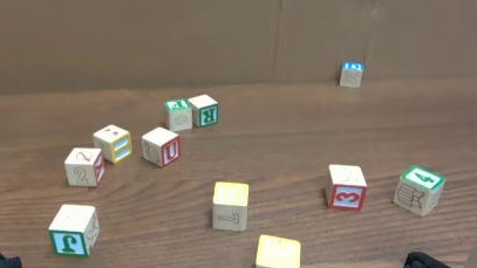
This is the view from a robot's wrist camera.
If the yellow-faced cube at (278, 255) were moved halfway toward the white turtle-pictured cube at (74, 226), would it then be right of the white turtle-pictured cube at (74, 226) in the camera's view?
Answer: yes
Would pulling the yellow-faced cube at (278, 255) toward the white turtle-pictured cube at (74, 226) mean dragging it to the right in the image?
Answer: no
